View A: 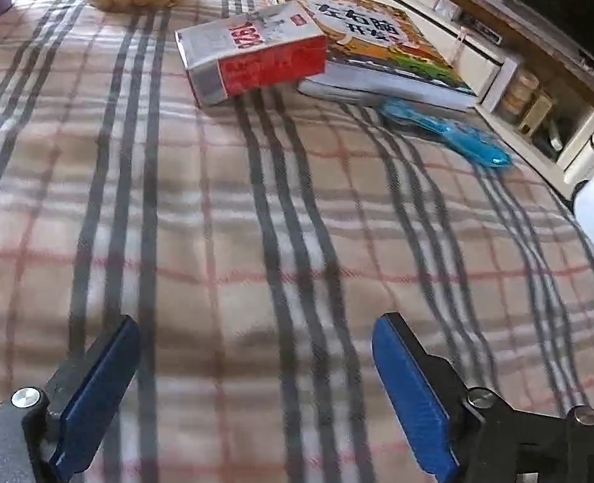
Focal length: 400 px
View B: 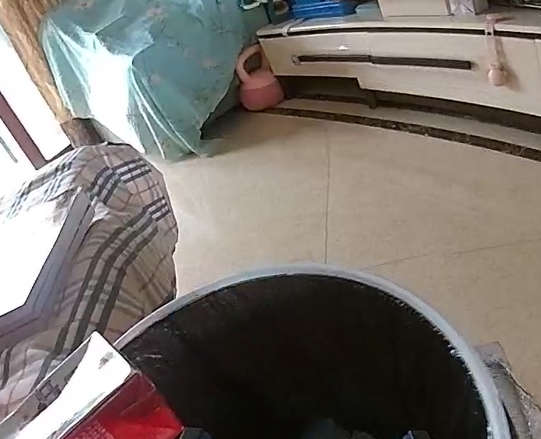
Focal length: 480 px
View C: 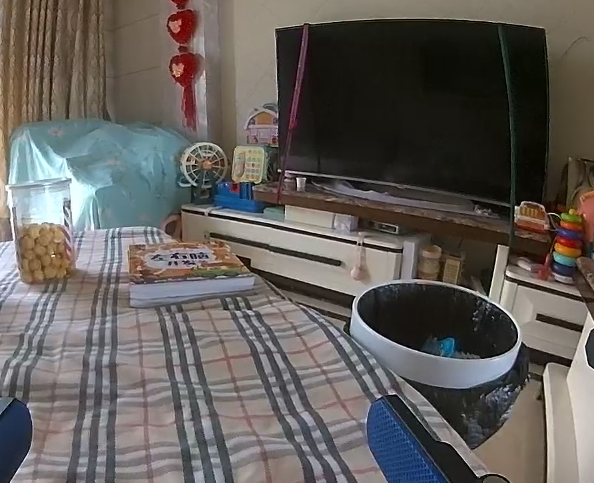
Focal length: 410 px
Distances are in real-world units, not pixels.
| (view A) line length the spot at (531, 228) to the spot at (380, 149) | 119 mm |
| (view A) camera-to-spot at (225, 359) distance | 140 mm |
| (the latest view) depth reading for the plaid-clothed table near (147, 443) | 245 mm |
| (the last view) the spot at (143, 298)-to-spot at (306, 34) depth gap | 1240 mm |
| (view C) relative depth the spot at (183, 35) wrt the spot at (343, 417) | 1834 mm |
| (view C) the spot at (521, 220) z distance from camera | 1324 mm |
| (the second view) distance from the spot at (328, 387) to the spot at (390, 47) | 1291 mm |
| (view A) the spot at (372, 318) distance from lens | 169 mm |
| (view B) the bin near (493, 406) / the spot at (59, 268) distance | 346 mm |
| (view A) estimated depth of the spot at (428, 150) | 249 mm |
